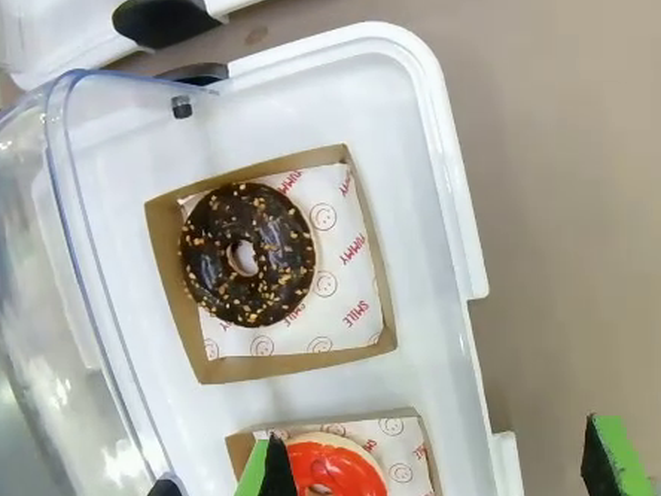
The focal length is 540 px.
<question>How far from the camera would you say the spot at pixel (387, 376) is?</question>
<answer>Around 36.0 centimetres</answer>
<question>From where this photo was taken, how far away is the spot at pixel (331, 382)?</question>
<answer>Around 36.8 centimetres</answer>
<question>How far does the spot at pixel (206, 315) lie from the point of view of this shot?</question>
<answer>Around 36.6 centimetres</answer>
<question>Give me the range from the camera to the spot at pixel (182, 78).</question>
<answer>Around 29.2 centimetres</answer>
